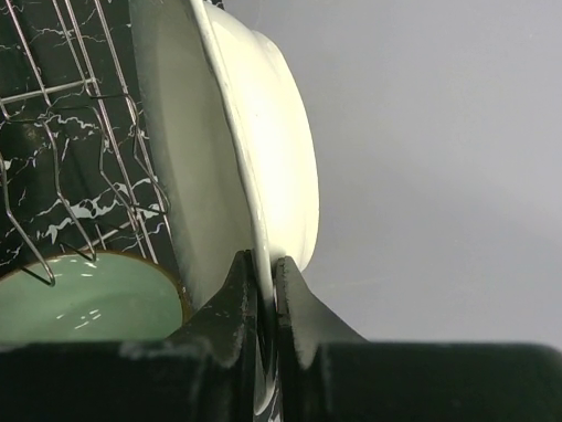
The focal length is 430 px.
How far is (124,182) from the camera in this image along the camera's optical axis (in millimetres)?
362

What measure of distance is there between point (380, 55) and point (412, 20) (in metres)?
0.04

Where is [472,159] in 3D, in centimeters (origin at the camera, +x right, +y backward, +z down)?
(18.4, -41.8, -4.9)

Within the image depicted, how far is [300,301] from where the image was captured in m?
0.10

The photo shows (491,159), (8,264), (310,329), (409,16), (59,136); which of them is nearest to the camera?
(310,329)

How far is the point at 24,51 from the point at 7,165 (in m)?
0.08

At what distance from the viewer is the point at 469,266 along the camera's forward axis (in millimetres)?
474

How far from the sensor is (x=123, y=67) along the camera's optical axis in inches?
14.02

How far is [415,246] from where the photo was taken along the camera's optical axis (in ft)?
1.63

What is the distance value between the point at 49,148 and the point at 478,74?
0.36 meters

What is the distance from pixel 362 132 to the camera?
46.1cm

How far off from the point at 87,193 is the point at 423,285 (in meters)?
0.38

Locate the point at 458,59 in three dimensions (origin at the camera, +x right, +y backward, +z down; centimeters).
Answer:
(15.7, -38.1, -13.4)

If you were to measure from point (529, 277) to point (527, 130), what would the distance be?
0.16 metres

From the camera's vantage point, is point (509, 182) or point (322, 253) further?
point (322, 253)

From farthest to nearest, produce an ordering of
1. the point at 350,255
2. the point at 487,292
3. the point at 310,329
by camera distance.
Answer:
the point at 350,255
the point at 487,292
the point at 310,329

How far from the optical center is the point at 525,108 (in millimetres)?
374

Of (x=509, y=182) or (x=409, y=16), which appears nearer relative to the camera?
(x=409, y=16)

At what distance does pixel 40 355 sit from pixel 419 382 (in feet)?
0.10

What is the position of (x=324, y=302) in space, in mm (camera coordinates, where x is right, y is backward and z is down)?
(10, -98, 20)

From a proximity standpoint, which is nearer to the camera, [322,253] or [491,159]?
[491,159]

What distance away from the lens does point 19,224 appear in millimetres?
290

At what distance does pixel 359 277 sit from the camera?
1.834ft
